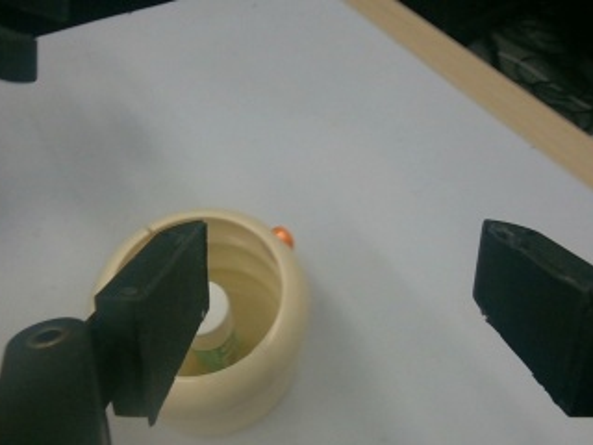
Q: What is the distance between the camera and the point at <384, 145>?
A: I'd estimate 37.5 centimetres.
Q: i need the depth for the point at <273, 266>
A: The point at <273, 266> sits about 20.4 centimetres away.
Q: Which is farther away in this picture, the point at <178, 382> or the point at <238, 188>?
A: The point at <238, 188> lies farther out.
